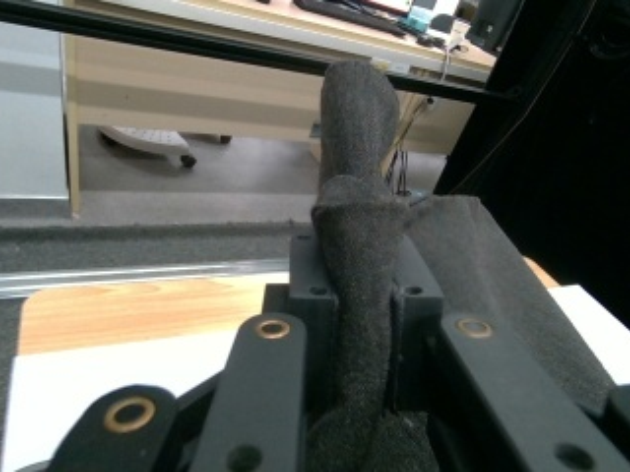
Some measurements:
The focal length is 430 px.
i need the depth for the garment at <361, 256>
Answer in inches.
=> Its depth is about 3.4 in.
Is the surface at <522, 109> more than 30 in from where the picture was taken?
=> Yes
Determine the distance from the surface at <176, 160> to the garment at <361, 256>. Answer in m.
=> 1.880 m or so.
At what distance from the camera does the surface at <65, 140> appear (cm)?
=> 122.2 cm, roughly.
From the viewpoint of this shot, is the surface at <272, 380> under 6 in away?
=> Yes
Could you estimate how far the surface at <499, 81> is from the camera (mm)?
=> Looks like 1418 mm.
